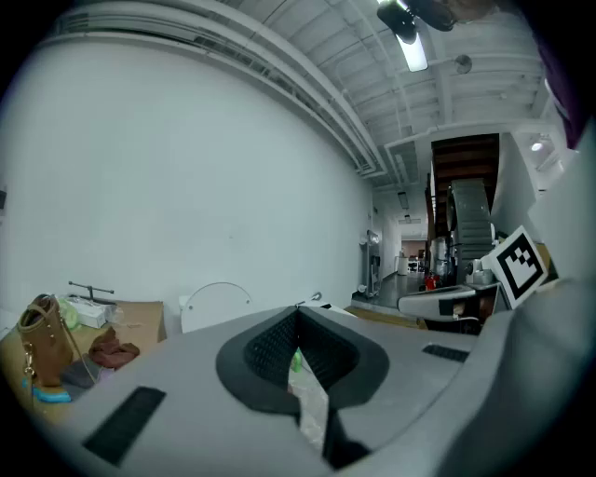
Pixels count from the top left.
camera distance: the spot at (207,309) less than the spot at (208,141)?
yep
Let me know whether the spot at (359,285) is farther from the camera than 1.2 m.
yep
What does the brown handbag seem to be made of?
Leather or imitation leather
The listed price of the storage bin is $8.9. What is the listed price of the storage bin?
The listed price of the storage bin is $8.9.
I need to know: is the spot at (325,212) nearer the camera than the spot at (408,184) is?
yep
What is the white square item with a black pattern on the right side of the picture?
A printed fiducial marker
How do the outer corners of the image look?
They are dark, with black areas around the edge of the wide-angle view.
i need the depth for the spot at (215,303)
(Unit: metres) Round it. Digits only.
0.6
